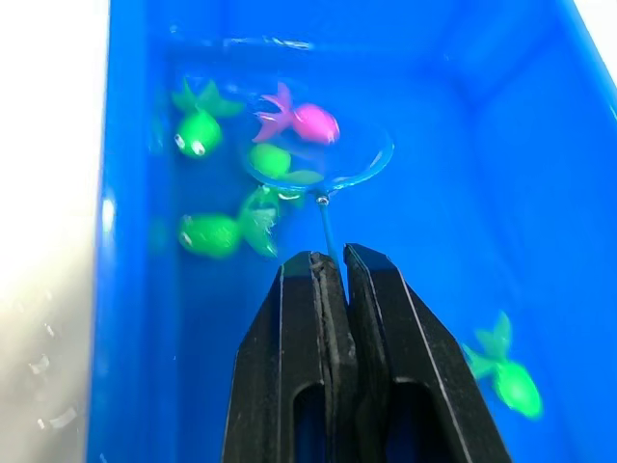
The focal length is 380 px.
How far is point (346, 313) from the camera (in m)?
0.072
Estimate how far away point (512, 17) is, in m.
0.191
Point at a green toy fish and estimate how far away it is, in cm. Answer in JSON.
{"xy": [198, 135], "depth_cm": 17.2}
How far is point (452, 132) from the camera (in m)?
0.225
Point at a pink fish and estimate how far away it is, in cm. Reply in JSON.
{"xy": [315, 125], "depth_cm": 18.7}
